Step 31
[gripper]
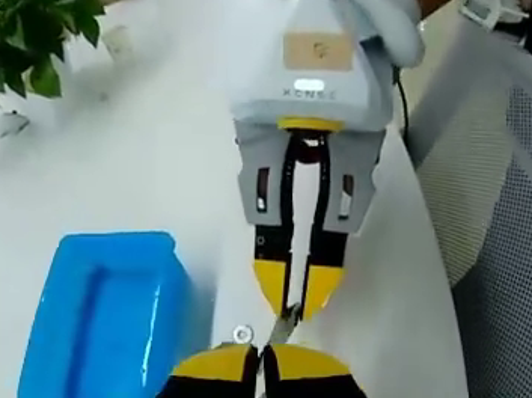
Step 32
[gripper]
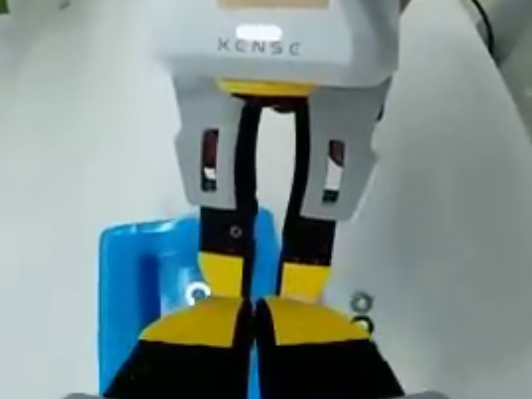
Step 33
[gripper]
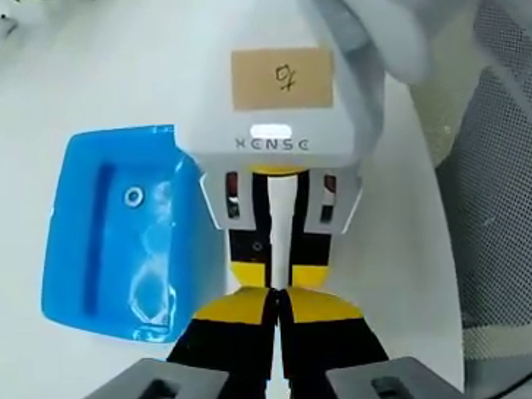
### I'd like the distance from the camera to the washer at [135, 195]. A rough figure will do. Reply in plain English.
The distance between the lens and the washer at [135, 195] is 275 millimeters.

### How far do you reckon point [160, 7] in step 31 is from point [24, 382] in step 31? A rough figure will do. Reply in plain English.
The direct distance between point [160, 7] in step 31 and point [24, 382] in step 31 works out to 1237 millimeters.

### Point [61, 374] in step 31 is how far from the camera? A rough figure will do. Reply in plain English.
The photo places point [61, 374] in step 31 at a depth of 206 millimeters.

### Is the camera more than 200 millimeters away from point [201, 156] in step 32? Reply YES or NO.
NO

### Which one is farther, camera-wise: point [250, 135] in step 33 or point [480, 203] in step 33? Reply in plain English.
Of point [250, 135] in step 33 and point [480, 203] in step 33, the one with the larger depth is point [480, 203] in step 33.

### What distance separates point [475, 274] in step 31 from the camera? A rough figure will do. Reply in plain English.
Point [475, 274] in step 31 has a depth from the camera of 267 millimeters.

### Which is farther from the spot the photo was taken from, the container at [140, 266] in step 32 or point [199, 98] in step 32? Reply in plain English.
Of the container at [140, 266] in step 32 and point [199, 98] in step 32, the more remote from the camera is the container at [140, 266] in step 32.

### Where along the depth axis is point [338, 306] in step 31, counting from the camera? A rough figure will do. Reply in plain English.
From the lens, point [338, 306] in step 31 is about 239 millimeters away.

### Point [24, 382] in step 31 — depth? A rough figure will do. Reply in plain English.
Point [24, 382] in step 31 appears at a camera distance of 165 millimeters.

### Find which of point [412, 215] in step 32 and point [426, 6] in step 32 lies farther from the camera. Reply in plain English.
Of the two, point [412, 215] in step 32 and point [426, 6] in step 32, the farther is point [426, 6] in step 32.

